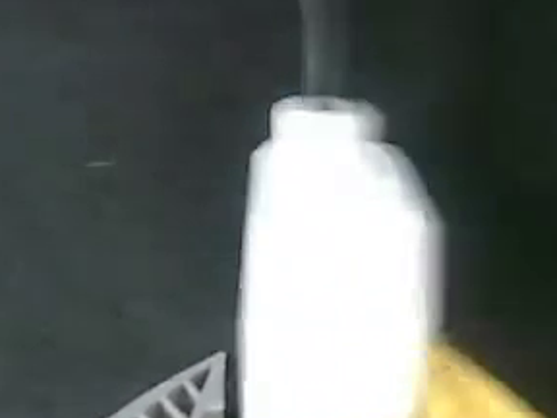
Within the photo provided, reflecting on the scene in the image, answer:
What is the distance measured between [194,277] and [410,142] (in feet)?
0.131

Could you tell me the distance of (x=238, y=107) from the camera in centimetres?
13.5

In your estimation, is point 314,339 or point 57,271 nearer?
point 314,339

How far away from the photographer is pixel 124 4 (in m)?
0.135

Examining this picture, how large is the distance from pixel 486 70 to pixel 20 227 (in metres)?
0.076

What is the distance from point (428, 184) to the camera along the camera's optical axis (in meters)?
0.134

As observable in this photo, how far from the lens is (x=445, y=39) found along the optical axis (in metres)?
0.131

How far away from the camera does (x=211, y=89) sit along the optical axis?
13.5 centimetres

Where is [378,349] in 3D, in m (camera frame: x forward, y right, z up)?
(0.109, 0.012, -0.018)

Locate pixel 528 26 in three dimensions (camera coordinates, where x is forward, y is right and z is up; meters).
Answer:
(0.130, 0.037, 0.027)

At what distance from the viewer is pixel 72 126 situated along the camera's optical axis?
0.138 meters

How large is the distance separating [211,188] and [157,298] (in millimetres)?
20

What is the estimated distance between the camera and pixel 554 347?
0.135 m

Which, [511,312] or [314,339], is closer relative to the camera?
[314,339]

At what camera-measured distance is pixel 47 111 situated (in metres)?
0.138

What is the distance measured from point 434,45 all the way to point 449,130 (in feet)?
0.042
